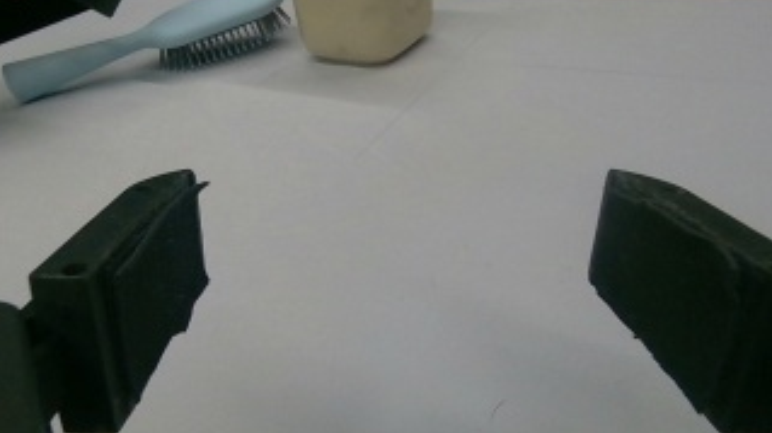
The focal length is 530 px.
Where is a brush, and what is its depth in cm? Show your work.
Pixel: (228, 22)
Edge pixels: (14, 94), (278, 6)
Span in pixels = sqrt((278 - 14)**2 + (94 - 6)**2) = 278 px
Physical span ~ 21.0 cm
Depth = focal length * physical span / span in pixels = 530 * 21.0 / 278 = 40.0 cm
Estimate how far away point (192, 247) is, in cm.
9.4
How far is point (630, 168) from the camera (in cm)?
22.8
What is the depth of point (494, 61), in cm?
34.3
